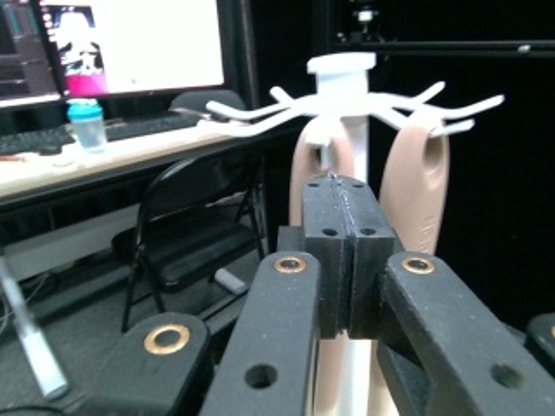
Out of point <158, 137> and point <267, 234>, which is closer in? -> Point <158, 137>
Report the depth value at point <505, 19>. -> Approx. 3.2 feet
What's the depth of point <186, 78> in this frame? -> Approx. 5.4 feet
